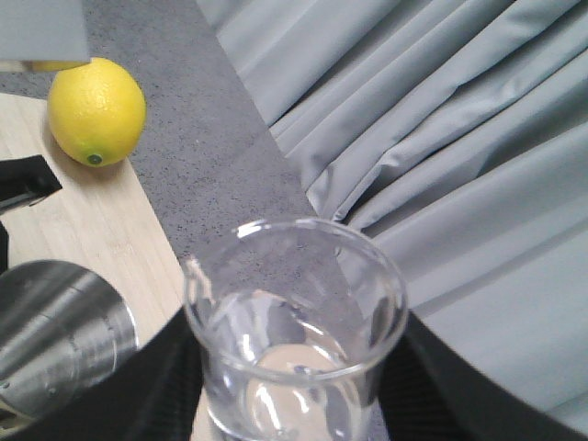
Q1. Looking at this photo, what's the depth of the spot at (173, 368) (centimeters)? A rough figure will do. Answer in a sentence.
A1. The spot at (173, 368) appears at a camera distance of 8 cm.

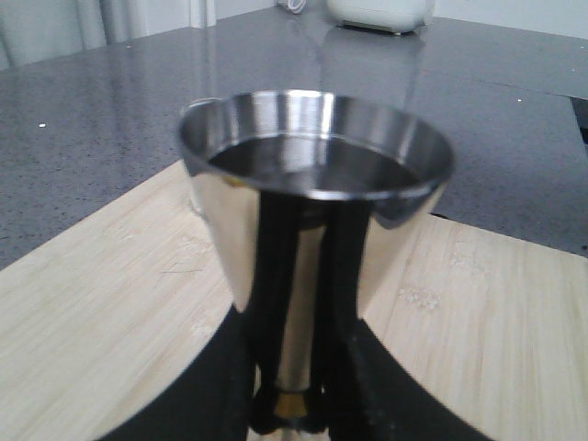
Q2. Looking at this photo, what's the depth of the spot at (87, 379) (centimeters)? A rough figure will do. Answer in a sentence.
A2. The spot at (87, 379) appears at a camera distance of 18 cm.

